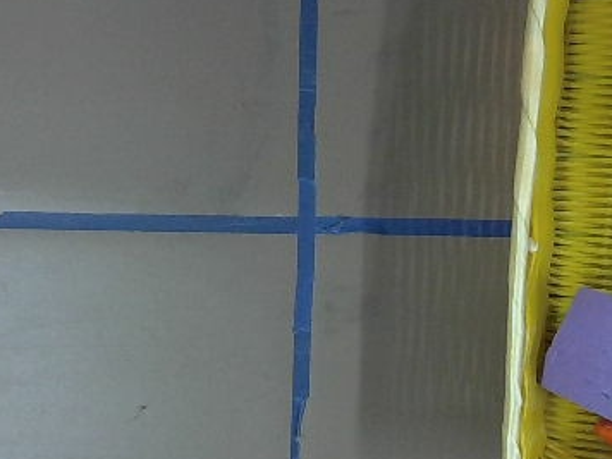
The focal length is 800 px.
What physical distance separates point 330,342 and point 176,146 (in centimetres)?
14.4

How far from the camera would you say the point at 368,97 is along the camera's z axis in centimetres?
45.5

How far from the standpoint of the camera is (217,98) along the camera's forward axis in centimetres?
45.3

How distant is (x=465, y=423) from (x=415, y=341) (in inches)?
2.30

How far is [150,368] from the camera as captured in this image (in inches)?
18.22

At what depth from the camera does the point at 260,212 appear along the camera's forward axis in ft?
1.50

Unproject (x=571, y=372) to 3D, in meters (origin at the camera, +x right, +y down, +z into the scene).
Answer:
(0.137, 0.074, 0.413)

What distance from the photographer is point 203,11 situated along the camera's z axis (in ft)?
1.48

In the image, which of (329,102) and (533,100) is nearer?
(533,100)

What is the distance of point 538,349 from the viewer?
431mm

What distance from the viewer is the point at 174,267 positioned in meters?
0.46

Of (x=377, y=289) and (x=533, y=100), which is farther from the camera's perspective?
(x=377, y=289)

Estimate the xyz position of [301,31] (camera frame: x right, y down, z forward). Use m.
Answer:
(-0.003, -0.110, 0.452)

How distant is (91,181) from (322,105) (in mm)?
138

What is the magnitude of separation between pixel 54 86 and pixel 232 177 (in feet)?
0.37

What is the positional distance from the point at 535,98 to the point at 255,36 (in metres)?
0.16

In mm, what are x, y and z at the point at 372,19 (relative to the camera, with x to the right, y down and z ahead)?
(37, -117, 452)

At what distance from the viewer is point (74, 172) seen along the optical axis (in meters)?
0.45

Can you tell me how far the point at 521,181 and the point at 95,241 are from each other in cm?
23.7

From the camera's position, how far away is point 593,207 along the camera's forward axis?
0.46m
